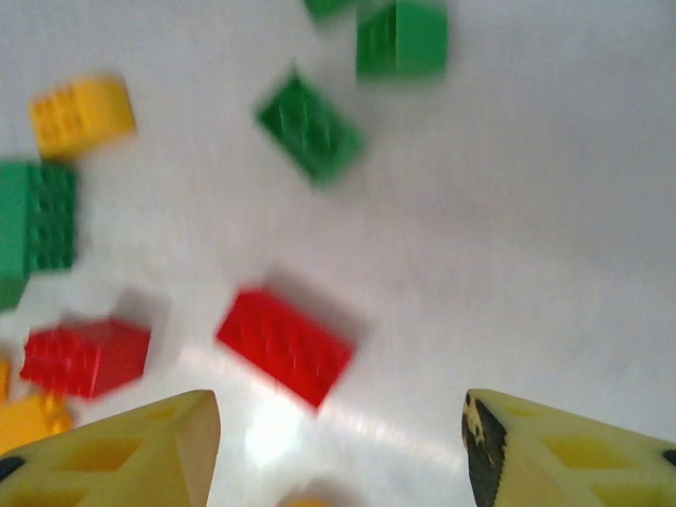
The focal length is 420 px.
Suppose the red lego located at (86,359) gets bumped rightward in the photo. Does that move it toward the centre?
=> yes
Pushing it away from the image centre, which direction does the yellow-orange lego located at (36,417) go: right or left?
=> left
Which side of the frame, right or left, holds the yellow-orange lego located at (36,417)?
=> left
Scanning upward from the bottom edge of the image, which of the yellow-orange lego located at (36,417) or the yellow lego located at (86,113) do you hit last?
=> the yellow lego
